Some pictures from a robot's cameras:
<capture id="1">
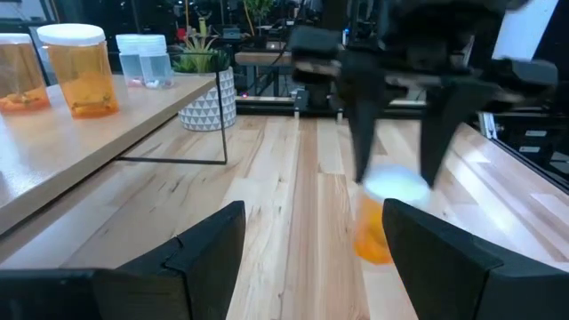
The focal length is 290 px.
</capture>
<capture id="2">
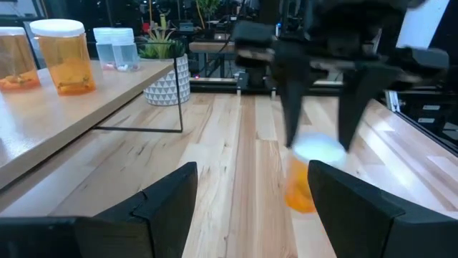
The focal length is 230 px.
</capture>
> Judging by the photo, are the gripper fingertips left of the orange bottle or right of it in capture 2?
left
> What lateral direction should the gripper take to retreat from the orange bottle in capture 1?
left
